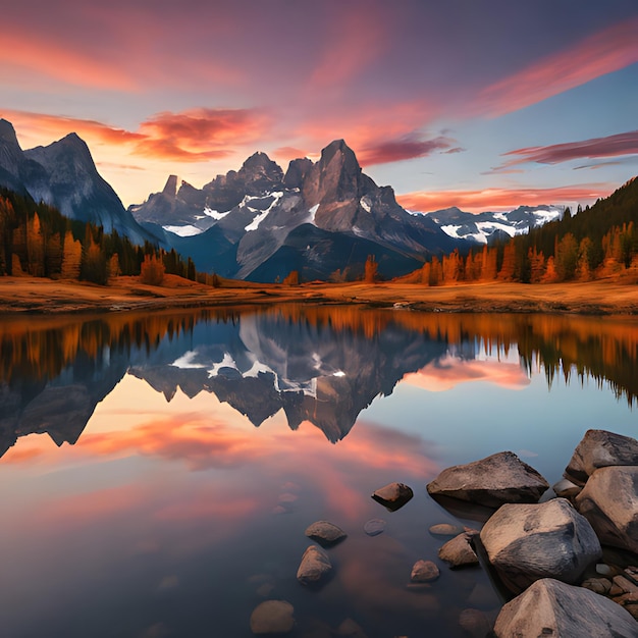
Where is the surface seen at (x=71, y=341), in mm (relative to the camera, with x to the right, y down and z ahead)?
(-28298, 2626, 52500)

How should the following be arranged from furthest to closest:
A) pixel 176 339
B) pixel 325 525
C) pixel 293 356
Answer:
pixel 176 339 > pixel 293 356 > pixel 325 525

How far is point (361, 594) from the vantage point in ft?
30.7

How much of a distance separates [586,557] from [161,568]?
9.17 m

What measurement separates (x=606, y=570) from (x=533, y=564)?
1.95 meters

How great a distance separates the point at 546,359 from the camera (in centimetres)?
4209

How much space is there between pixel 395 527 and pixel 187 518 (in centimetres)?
573

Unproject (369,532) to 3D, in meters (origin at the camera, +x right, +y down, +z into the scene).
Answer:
(1.29, 5.47, 11.75)

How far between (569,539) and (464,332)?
59.7 m

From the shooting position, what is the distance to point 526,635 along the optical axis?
7398 millimetres

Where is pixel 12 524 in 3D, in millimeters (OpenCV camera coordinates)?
(-8286, 5556, 12406)

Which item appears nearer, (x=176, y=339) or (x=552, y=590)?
(x=552, y=590)

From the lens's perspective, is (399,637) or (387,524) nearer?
(399,637)

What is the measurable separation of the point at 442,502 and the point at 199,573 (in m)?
7.18

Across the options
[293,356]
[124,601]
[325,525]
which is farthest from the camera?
[293,356]

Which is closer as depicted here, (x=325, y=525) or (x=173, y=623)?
(x=173, y=623)

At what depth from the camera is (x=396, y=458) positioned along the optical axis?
17.8 meters

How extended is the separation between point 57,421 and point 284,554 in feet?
57.1

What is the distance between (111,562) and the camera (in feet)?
34.5

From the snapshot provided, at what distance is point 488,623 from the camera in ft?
28.0

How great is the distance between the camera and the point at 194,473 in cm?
1622

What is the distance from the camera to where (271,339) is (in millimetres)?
65312

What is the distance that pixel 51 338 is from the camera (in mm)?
54656
